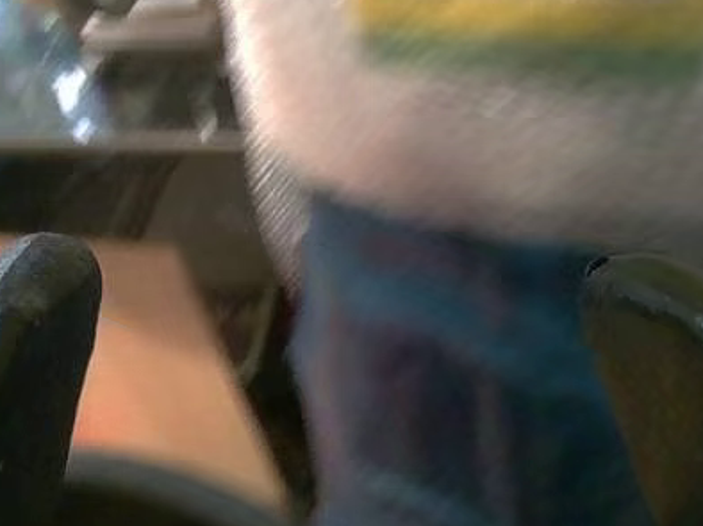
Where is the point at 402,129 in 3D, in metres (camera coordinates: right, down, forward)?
(0.014, -0.038, 0.206)

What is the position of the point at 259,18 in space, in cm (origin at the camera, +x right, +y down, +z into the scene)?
(-2.5, -6.5, 18.8)

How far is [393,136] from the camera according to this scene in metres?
0.21

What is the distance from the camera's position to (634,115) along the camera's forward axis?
0.581ft

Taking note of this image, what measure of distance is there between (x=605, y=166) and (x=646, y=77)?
0.106 feet

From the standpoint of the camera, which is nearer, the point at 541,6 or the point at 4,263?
the point at 4,263

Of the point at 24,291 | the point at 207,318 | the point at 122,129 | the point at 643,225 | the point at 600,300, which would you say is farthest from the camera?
the point at 207,318

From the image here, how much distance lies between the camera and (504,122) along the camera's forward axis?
0.19m

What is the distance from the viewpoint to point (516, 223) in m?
0.22

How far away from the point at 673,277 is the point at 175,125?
1.147 ft

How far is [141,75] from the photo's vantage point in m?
0.44

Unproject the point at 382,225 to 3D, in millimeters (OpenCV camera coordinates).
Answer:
(10, -13, 254)

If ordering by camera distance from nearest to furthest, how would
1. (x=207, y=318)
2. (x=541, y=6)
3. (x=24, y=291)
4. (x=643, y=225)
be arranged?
(x=24, y=291) → (x=541, y=6) → (x=643, y=225) → (x=207, y=318)

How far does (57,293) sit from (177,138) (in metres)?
0.33

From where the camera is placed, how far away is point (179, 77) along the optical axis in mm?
432

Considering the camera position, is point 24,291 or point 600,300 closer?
point 24,291

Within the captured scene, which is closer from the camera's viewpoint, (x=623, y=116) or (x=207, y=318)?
(x=623, y=116)

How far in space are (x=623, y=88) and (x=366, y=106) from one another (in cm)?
6.6

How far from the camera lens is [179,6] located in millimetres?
415

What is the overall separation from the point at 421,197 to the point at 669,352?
5.83 inches

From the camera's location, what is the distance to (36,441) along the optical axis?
0.07 metres

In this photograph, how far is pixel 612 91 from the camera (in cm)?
17.3

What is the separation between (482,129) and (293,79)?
0.06 m
